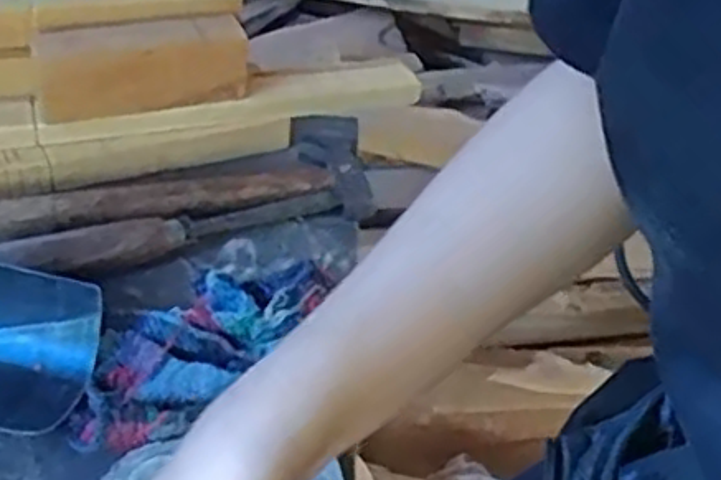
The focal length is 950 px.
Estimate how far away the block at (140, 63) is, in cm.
71.6
